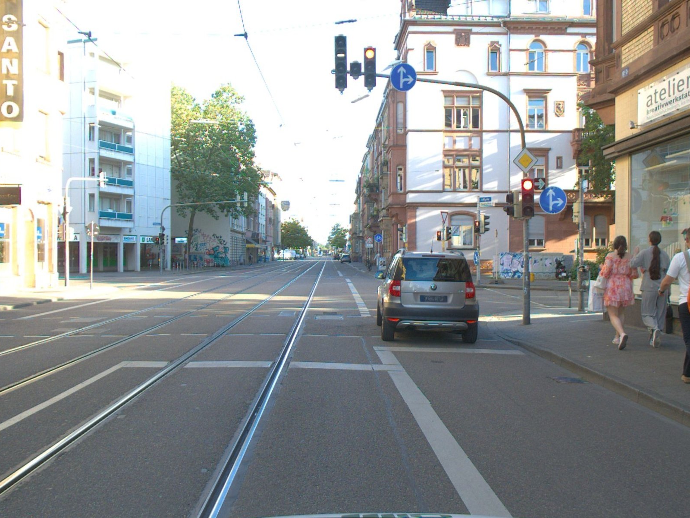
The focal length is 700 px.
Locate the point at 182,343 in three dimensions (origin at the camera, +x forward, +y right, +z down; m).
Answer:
(12.59, -2.92, 1.44)

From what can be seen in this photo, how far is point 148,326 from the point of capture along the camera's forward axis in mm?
15764

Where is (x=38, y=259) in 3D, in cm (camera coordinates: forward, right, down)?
(2873, -1252, 3)

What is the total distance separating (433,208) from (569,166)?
9.99 meters

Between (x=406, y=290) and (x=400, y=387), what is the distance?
406cm

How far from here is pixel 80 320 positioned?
17.6 metres

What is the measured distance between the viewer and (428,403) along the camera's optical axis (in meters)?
7.56

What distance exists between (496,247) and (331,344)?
37736 millimetres

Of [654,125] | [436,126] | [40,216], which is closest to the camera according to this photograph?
[654,125]

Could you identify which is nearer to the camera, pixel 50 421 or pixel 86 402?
pixel 50 421

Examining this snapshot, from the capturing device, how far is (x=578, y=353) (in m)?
10.8

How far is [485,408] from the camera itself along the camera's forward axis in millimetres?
7300

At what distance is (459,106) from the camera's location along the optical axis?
160 feet

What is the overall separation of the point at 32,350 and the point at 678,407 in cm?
1052

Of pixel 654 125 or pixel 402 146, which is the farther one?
pixel 402 146

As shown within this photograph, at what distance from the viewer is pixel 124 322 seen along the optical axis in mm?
17012

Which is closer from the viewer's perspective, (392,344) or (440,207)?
(392,344)

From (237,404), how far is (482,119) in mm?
43757

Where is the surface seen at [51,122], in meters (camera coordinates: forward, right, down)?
(30.15, -12.61, -5.59)

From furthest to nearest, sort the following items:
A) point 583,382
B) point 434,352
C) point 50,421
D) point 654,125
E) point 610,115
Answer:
point 610,115
point 654,125
point 434,352
point 583,382
point 50,421

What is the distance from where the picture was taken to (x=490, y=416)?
710cm

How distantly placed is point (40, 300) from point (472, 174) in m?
36.5

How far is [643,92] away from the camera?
12.8 meters
